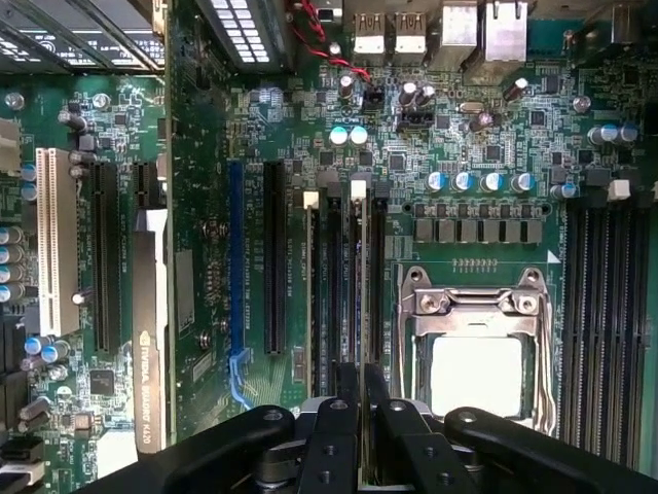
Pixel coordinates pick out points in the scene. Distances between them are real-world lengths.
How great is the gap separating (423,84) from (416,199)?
0.177 ft

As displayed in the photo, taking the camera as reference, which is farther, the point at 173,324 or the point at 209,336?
the point at 209,336

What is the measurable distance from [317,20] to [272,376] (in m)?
0.160

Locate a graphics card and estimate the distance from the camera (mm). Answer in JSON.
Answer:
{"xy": [149, 329], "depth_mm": 127}

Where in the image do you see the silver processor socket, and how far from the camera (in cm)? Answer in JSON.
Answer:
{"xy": [476, 361], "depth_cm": 19.0}

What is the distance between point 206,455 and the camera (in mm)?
82

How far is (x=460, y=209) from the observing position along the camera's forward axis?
192 millimetres

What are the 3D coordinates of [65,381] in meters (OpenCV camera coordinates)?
(-0.131, 0.064, 0.199)

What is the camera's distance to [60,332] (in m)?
0.183

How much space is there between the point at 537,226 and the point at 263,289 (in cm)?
13.2

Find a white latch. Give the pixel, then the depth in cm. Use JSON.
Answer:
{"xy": [360, 188], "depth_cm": 17.4}

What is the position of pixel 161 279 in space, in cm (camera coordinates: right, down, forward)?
(-5.2, 0.9, 12.6)

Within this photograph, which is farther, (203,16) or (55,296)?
(55,296)

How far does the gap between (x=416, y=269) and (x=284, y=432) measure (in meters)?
0.116

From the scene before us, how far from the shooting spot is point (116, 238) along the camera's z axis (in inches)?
7.66

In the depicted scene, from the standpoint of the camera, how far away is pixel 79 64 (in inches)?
7.20

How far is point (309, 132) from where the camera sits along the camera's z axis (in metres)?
0.192

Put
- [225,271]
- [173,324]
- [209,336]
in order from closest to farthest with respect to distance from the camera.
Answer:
[173,324] → [209,336] → [225,271]

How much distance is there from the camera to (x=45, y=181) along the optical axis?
0.591 ft

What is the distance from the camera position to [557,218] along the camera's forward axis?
0.193m
